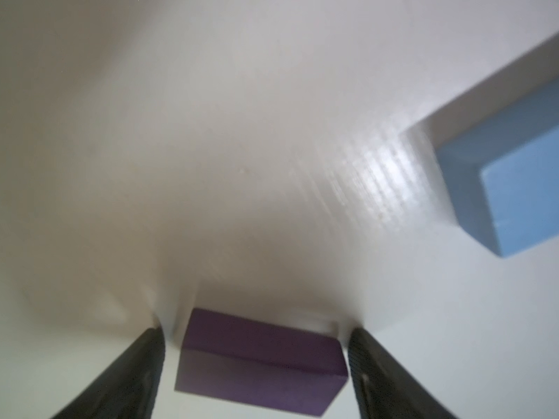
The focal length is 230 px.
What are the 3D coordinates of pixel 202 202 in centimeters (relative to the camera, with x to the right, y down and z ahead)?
(-2.3, -0.2, 6.7)

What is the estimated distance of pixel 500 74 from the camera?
0.057 meters

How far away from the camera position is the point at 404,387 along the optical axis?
6.8 cm

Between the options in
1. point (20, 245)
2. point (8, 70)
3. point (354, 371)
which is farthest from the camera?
point (354, 371)

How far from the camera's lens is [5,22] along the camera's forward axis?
0.045 m

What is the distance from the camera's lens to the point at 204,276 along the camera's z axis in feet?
0.259

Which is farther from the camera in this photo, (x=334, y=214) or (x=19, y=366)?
(x=19, y=366)

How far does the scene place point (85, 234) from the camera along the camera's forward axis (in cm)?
6.9

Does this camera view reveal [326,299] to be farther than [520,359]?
No

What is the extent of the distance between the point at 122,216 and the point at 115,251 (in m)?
0.014

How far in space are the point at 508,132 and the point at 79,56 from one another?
0.315 feet

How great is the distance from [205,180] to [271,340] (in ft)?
0.192

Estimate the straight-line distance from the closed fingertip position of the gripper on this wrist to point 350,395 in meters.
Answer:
0.059

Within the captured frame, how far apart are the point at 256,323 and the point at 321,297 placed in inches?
1.03

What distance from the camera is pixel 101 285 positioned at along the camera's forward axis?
0.257ft

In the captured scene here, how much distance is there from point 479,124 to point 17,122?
116mm

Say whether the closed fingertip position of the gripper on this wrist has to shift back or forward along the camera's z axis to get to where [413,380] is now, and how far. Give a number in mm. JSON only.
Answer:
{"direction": "back", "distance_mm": 24}

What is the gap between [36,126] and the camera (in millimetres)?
54

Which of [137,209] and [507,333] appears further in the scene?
[507,333]

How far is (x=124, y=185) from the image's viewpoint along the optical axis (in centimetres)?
6.3

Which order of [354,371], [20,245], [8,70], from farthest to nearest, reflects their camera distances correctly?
[354,371] → [20,245] → [8,70]

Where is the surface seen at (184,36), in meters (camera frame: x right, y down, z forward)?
(-0.021, -0.035, 0.049)

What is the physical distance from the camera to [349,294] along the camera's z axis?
3.39 inches

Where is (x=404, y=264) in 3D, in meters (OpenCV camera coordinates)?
(0.040, 0.017, 0.081)

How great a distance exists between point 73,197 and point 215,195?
42 millimetres

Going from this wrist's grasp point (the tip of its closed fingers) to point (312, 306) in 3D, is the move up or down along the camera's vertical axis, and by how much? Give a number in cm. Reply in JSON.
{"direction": "up", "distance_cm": 1.7}

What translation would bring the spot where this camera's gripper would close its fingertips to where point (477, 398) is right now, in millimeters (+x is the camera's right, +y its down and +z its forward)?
(103, 35, 27)
